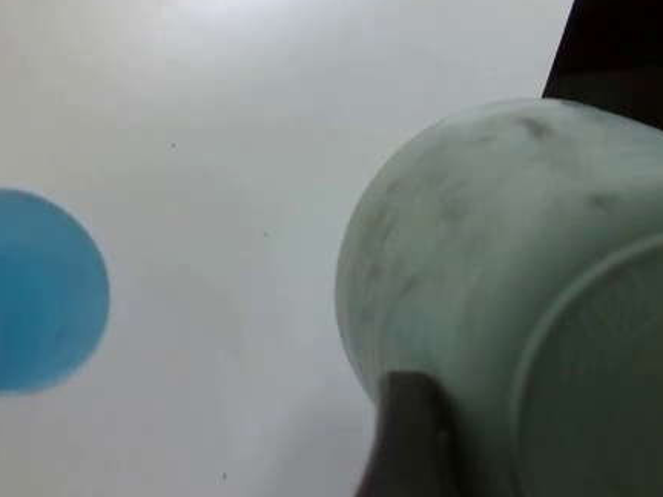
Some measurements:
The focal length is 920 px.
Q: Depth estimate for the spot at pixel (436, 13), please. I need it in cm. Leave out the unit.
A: 71.0
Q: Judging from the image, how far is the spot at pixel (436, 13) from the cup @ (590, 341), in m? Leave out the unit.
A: 0.627
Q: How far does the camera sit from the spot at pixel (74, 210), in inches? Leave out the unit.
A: 18.3
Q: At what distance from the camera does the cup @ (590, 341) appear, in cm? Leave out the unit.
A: 11.5
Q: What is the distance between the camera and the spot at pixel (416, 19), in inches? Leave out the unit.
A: 27.3
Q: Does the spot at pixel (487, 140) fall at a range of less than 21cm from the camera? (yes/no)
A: yes
